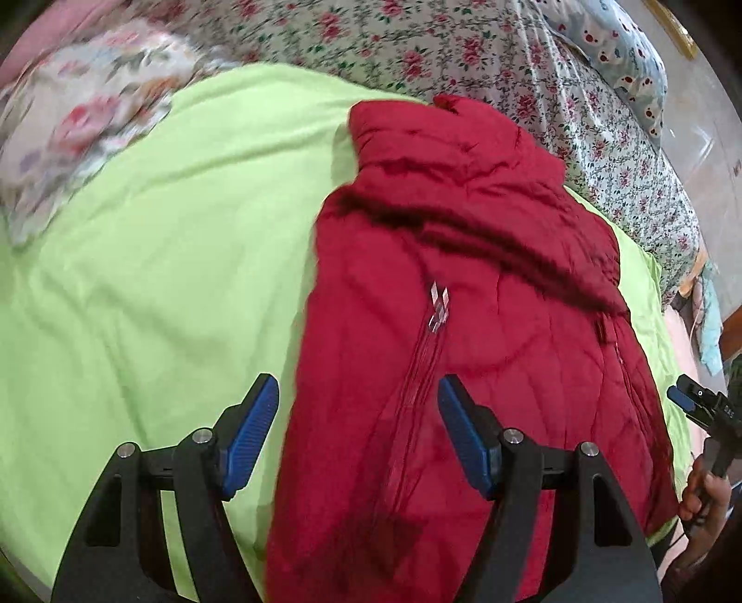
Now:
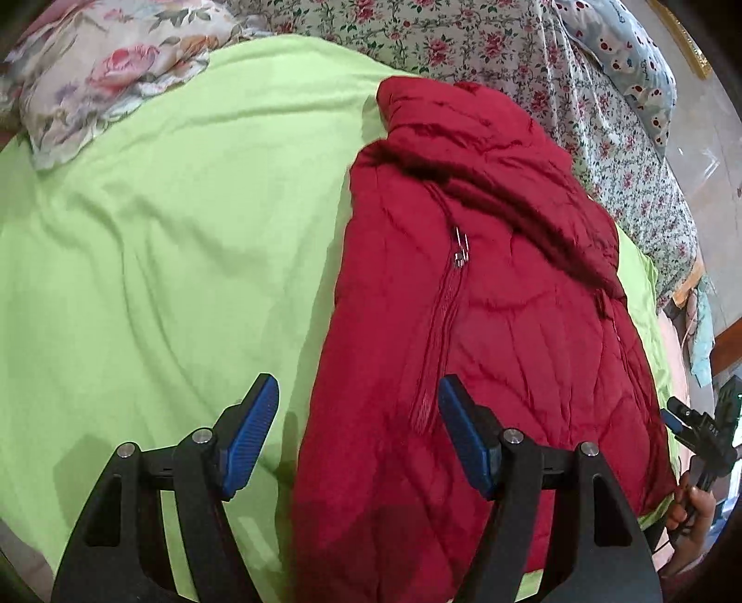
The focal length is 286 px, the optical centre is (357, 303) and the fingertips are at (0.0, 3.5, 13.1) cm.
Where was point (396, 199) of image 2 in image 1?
[364, 255]
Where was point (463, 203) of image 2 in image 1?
[442, 248]
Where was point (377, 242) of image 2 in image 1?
[344, 312]
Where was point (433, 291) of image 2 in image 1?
[406, 362]
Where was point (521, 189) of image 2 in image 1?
[507, 224]
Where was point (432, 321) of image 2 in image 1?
[403, 396]
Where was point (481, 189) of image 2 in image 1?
[461, 230]
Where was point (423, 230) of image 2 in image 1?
[396, 289]
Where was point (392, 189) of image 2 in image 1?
[360, 242]
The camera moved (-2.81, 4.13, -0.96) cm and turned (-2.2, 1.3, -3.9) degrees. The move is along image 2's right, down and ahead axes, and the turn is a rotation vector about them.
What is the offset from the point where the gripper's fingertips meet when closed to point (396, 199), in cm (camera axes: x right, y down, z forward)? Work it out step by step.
In image 1: (364, 255)
Lens distortion: too large to triangulate
Depth by eye ≈ 21.7 cm
Right of the camera ≈ 3.1 cm
Down from the camera ≈ -8.3 cm
Offset = (right, down, depth) - fingertips = (3.1, -8.3, 21.7) - (0.0, 3.5, 13.1) = (3.1, -11.8, 8.6) cm
Would the fingertips close on that exact spot? no
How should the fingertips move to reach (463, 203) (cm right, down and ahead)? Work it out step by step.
In image 1: (442, 248)
Lens distortion: too large to triangulate
Depth by eye ≈ 23.9 cm
Right of the camera ≈ 9.8 cm
Down from the camera ≈ -9.2 cm
Offset = (right, down, depth) - fingertips = (9.8, -9.2, 23.9) - (0.0, 3.5, 13.1) = (9.8, -12.7, 10.8) cm
Would the fingertips close on that exact spot? no
